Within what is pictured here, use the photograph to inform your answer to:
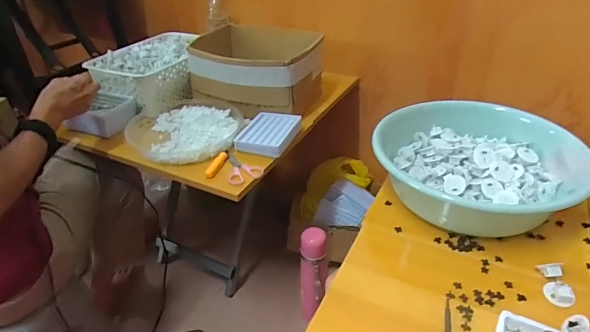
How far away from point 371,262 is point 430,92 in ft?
2.071

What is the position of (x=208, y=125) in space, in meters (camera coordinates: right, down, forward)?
(-0.181, -0.085, 0.822)

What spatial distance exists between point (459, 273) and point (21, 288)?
68.0 centimetres

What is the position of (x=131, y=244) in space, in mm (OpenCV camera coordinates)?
(-412, 199, 985)

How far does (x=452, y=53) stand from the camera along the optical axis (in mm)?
947

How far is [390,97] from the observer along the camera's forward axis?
1071 mm

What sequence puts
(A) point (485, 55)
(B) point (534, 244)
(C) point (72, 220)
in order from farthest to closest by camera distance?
(A) point (485, 55), (C) point (72, 220), (B) point (534, 244)

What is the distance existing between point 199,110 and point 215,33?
21.2 cm

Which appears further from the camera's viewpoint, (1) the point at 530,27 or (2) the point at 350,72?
(2) the point at 350,72

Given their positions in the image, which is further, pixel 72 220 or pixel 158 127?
pixel 158 127

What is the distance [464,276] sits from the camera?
1.640ft

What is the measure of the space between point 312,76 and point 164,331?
72.5cm

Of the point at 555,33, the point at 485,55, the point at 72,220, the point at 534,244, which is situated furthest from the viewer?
the point at 485,55

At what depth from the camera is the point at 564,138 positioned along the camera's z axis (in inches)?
23.22

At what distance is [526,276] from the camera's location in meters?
0.494

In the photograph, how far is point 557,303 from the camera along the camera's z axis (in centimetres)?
46.0

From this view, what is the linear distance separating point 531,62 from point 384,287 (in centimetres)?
69.0

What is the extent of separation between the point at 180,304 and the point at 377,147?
2.399 feet

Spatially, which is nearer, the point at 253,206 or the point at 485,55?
the point at 485,55

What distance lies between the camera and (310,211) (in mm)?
1153

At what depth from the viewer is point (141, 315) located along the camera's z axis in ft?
3.357

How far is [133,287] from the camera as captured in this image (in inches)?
43.06

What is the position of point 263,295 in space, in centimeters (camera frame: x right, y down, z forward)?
(-8.7, 35.4, 106.5)
